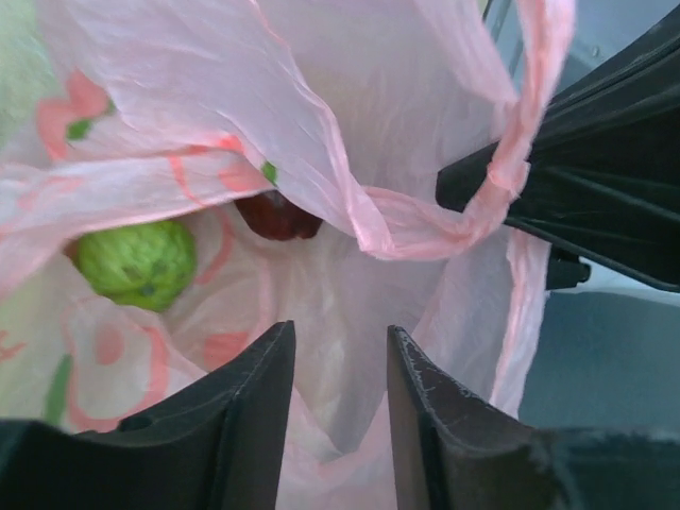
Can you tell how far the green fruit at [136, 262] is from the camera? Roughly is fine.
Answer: Approximately 28 cm.
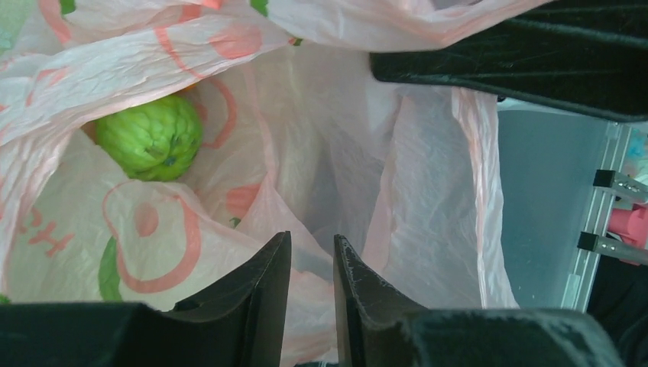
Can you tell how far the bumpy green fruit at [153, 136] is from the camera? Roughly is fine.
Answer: Approximately 23 cm.
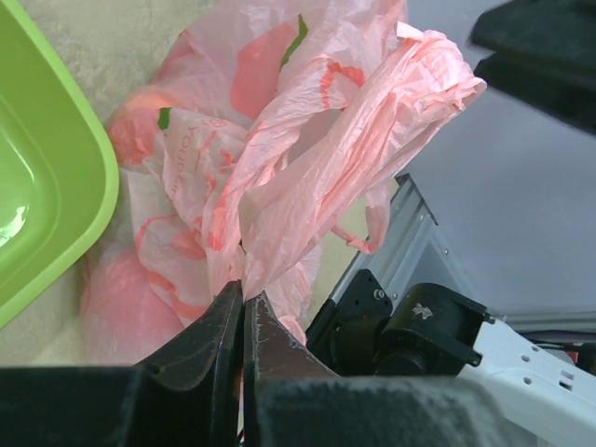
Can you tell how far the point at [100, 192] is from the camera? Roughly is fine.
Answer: Approximately 24 cm.
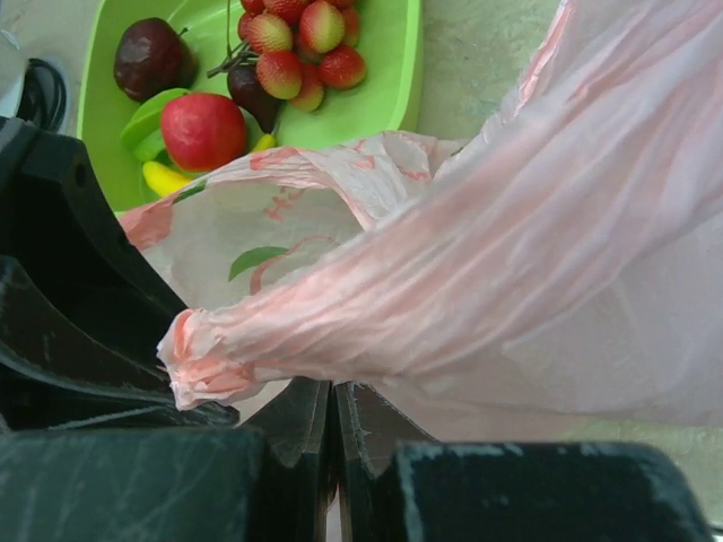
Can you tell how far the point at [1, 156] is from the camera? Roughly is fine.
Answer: Approximately 13 cm.
